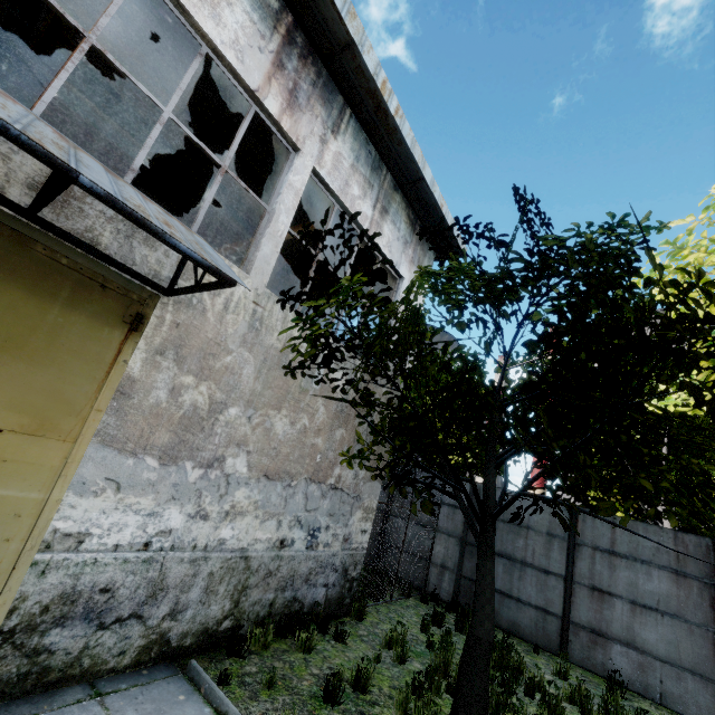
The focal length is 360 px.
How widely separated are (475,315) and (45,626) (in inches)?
244

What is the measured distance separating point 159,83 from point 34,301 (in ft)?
24.8

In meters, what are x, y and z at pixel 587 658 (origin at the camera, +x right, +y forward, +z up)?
(5.66, 8.82, -7.43)

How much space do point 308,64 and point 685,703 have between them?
1514cm

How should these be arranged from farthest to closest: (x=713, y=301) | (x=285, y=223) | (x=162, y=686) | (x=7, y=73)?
(x=7, y=73) > (x=285, y=223) > (x=162, y=686) > (x=713, y=301)

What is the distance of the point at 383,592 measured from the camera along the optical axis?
383 inches

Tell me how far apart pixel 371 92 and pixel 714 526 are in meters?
15.1

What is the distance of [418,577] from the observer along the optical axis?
1169 cm

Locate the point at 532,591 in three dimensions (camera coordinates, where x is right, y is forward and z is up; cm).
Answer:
(483, 988, -647)

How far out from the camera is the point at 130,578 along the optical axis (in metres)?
4.38

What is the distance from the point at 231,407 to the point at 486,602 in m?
4.62

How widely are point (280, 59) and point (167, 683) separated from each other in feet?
30.1

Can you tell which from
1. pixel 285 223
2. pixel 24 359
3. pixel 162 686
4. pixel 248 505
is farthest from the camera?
pixel 285 223

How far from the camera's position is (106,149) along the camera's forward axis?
10898 millimetres

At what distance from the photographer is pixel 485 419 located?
7.86m

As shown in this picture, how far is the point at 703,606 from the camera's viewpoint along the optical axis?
8070 mm

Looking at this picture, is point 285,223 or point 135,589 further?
point 285,223

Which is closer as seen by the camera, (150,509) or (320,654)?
(150,509)

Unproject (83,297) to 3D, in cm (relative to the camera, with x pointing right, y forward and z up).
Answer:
(-299, 390, 65)

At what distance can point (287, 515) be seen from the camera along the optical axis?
21.0ft

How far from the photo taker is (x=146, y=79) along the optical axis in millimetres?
8281

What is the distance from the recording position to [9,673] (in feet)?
11.6

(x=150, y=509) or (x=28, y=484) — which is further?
(x=150, y=509)
